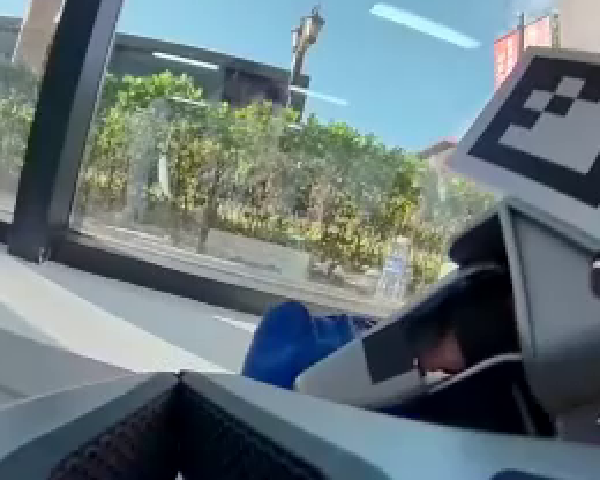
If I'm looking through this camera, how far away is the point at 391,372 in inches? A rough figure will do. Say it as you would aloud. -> Five inches.
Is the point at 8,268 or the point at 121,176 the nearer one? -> The point at 8,268.
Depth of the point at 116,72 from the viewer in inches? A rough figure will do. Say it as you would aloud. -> Twenty-five inches.
